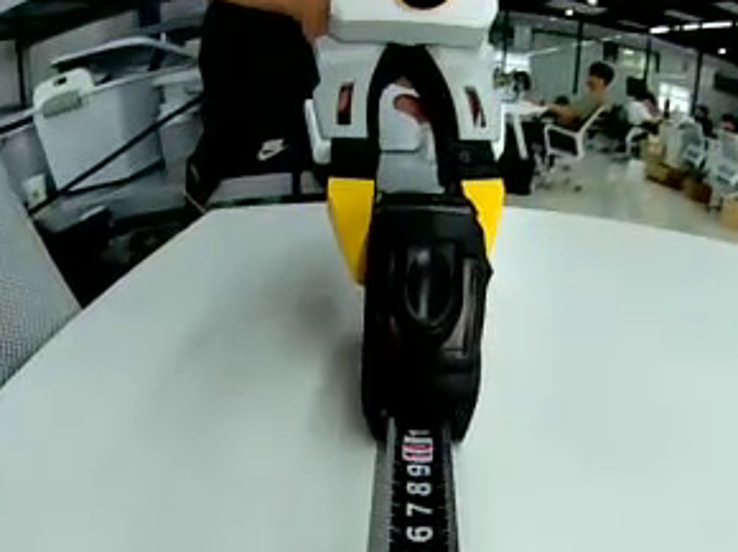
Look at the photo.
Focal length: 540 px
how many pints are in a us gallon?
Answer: there are 8 pints in a us gallon.
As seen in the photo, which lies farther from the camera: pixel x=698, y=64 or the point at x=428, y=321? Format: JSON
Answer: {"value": "pixel x=698, y=64"}
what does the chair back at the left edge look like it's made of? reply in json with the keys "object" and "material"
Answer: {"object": "chair back", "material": "mesh fabric"}
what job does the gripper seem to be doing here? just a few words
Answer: handling a tape measure
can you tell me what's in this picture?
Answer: a gripper with yellow-sided jaws is holding a black tape measure over a white table, with a person standing nearby and people sitting in an office in the background.
